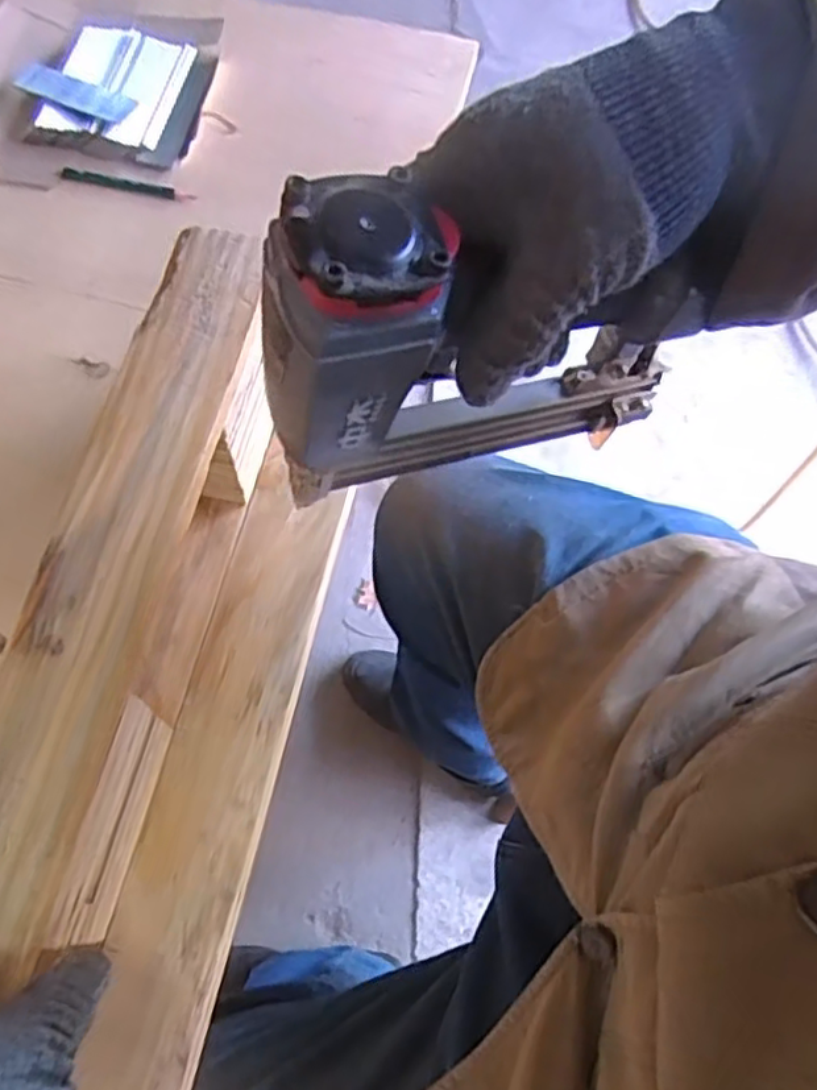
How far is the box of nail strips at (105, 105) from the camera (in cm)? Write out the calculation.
Edge pixels: (16, 78), (200, 119)
Real size across the line of sight ≈ 15.0 cm
Size in pixels = √((200 - 16)² + (119 - 78)²) = 189 px
Focal length ≈ 780 px
Distance from the camera = focal length × real size / size in pixels = 780 × 15.0 / 189 = 61.9 cm
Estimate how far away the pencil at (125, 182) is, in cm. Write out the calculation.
Edge pixels: (60, 171), (191, 198)
Real size across the line of sight ≈ 10.4 cm
Size in pixels = √((191 - 60)² + (198 - 171)²) = 134 px
Distance from the camera = focal length × real size / size in pixels = 780 × 10.4 / 134 = 60.5 cm
